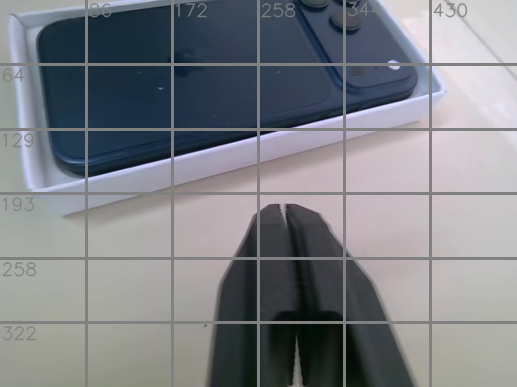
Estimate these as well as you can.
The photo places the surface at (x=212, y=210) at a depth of 13.8 centimetres.
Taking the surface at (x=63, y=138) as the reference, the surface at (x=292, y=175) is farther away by 2.7 centimetres.
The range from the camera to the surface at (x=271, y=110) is 14.0 centimetres.
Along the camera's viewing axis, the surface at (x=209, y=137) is 13.2 centimetres out.
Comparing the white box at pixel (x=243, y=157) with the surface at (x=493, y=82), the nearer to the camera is the white box at pixel (x=243, y=157).
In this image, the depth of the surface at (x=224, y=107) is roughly 13.7 centimetres.
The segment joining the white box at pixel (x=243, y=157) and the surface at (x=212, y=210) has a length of 2.7 centimetres.
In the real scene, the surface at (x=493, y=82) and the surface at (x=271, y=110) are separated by 15.4 centimetres, point to point.
